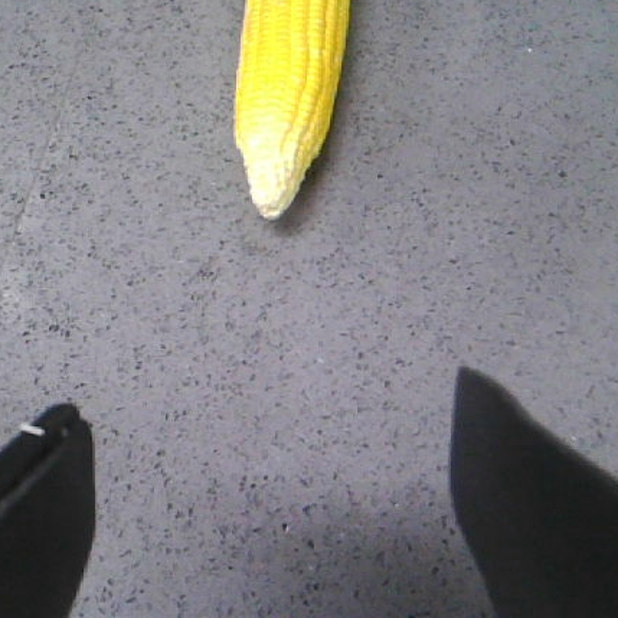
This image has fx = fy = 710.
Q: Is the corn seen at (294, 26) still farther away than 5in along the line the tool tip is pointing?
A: Yes
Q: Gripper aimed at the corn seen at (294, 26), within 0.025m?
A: No
